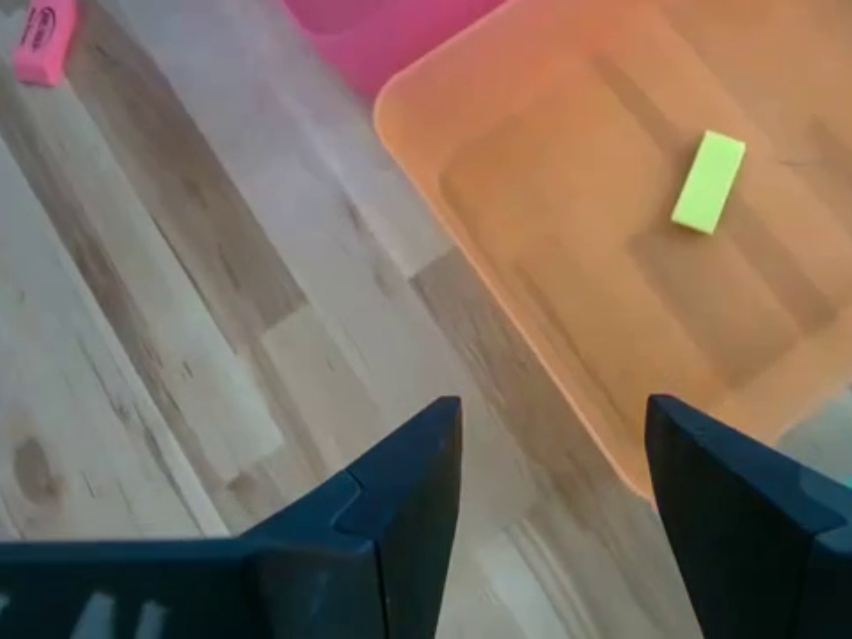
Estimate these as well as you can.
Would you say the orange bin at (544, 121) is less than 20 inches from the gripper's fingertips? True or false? true
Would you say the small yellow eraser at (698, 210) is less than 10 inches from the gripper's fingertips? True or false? true
